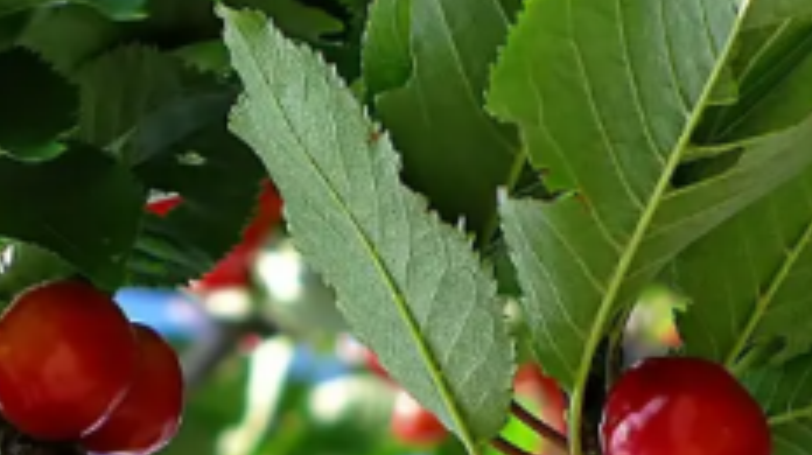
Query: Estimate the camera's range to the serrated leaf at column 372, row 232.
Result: 0.405 metres.
